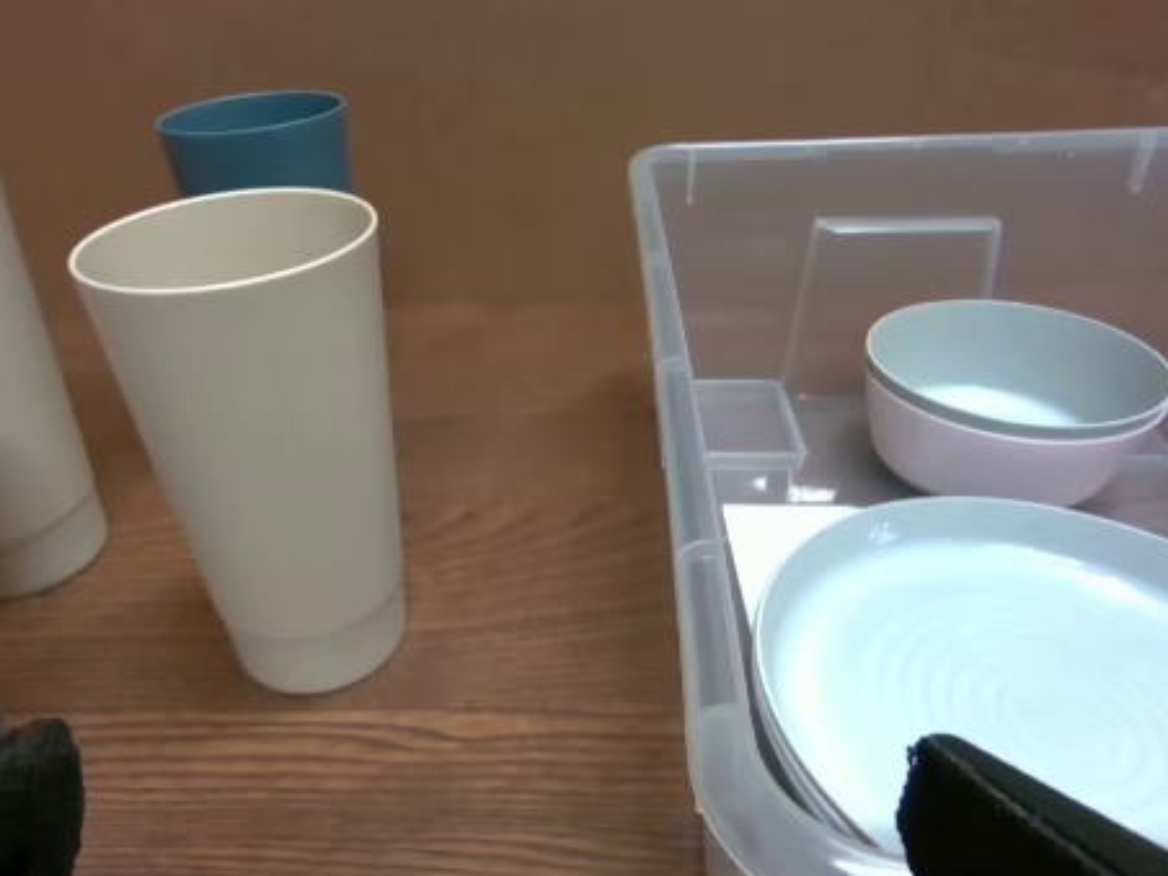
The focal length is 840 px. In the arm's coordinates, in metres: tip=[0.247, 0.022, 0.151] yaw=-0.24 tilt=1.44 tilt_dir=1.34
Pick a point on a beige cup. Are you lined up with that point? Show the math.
Beige cup: pixel (205, 295)
Where the gripper would land, going straight down: below the image
Gap right in the image ≈ -0.074 m
Gap up in the image ≈ 0.142 m
Image right, in the arm's axes = (cos(yaw), sin(yaw)) = (cos(-0.24), sin(-0.24)) = (0.971, -0.238)
Image up, in the arm's axes = (-sin(yaw), cos(yaw)) = (0.238, 0.971)
Move = gap right × image right + gap up × image up = -0.074 × (0.971, -0.238) + 0.142 × (0.238, 0.971) = (-0.038, 0.155) m
New position = tip + move = (0.247, 0.022) + (-0.038, 0.155) = (0.209, 0.177) m
Distance to move = √((-0.038)² + 0.155²) = 0.160 m
Lined up (within 0.02 m)? 0.160 ≥ 0.02, so no
